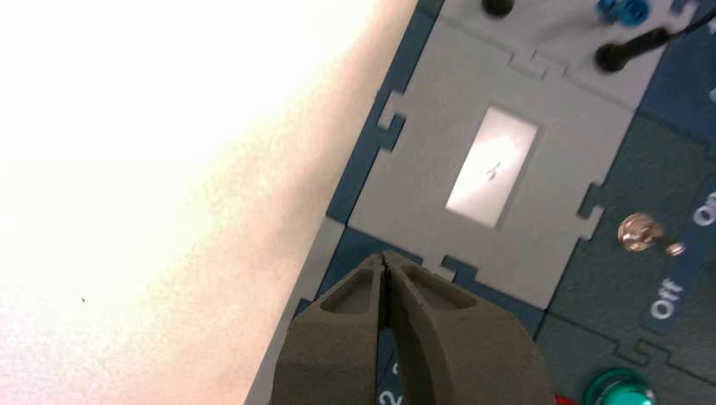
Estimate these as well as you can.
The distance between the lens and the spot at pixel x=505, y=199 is 16.8 centimetres.
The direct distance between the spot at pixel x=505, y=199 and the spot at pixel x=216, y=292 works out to 13.6 centimetres.
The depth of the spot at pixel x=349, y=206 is 16.5 centimetres.
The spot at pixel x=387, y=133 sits 16.4 centimetres from the camera.
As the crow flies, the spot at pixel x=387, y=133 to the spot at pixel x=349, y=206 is 3.6 centimetres.
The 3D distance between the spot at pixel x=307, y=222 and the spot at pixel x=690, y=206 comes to 17.4 centimetres.
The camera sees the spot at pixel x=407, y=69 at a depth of 16.3 centimetres.
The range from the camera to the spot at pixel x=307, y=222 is 16.7 centimetres.
